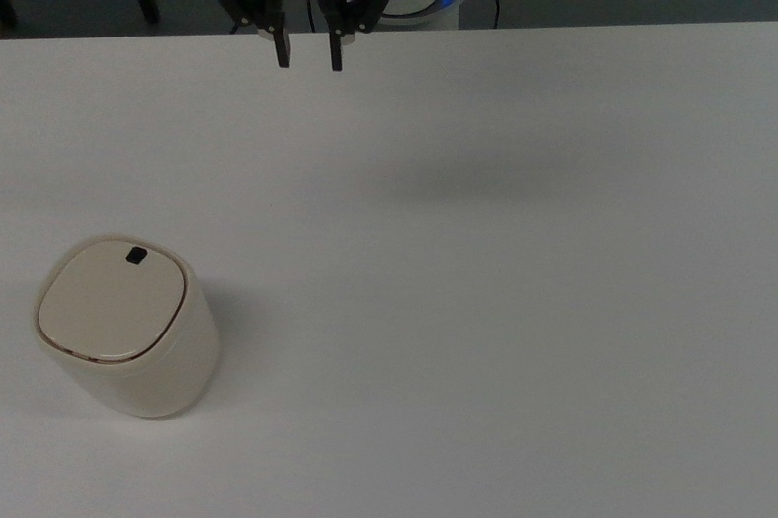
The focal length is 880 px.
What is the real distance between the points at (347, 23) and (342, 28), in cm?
0.5
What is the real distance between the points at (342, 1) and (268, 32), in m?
0.06
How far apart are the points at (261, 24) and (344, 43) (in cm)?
6.0
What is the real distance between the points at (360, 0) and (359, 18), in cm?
2.0
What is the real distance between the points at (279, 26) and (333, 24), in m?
0.04
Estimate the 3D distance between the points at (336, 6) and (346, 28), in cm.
2.6
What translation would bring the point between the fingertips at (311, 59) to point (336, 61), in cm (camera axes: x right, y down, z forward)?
2.1, 0.6, -1.4
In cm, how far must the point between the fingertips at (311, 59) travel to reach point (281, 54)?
2.7
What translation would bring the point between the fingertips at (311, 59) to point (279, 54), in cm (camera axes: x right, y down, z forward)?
-2.0, 0.3, -2.0
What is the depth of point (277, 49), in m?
0.65
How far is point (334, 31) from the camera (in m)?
0.63
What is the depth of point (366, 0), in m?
0.61
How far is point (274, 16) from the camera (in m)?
0.62
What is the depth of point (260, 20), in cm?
63.1
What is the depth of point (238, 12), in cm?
61.7
